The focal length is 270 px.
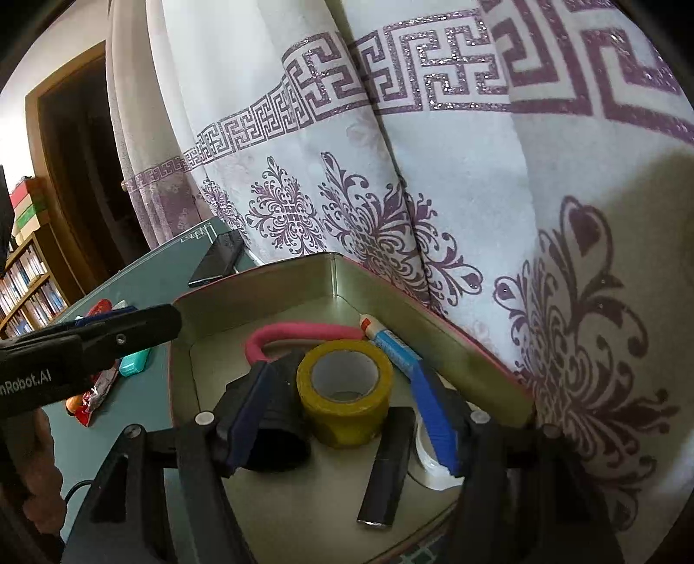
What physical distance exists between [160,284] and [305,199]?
337mm

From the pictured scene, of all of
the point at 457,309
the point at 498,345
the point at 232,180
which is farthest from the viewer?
the point at 232,180

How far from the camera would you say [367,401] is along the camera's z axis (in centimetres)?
13.8

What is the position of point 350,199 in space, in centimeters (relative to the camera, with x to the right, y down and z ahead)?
(0.5, -6.2, 16.4)

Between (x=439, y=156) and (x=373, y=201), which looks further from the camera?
(x=373, y=201)

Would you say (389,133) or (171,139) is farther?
(171,139)

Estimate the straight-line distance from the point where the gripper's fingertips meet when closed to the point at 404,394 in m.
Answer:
0.086

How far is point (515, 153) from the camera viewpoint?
7.7 centimetres

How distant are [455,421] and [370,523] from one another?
3.38 inches

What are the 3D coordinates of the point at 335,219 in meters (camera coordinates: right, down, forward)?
(-0.006, -0.065, 0.221)

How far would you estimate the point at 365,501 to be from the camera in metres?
0.112

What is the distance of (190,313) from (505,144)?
0.876ft

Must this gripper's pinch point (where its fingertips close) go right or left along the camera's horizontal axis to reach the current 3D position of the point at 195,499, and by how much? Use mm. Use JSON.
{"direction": "left", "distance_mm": 35}

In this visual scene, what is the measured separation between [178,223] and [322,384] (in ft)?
2.609

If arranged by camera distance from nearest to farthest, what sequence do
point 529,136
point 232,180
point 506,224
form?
1. point 529,136
2. point 506,224
3. point 232,180

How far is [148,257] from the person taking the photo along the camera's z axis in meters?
0.528

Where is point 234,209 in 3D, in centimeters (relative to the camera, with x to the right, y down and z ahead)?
(-16.0, -12.7, 35.4)

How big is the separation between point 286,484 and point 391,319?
0.519 feet

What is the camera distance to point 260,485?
0.458ft

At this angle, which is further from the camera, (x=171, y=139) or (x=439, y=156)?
(x=171, y=139)

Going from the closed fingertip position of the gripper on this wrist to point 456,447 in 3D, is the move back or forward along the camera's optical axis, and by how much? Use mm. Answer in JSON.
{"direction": "back", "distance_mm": 66}

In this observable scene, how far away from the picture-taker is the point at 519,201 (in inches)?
3.47

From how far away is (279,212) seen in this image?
31.8 centimetres

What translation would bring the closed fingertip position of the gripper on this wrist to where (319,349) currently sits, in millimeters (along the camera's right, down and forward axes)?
(-17, -2, 40)

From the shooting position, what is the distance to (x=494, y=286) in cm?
13.1

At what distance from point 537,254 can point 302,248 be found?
0.288 meters

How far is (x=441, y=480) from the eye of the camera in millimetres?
119
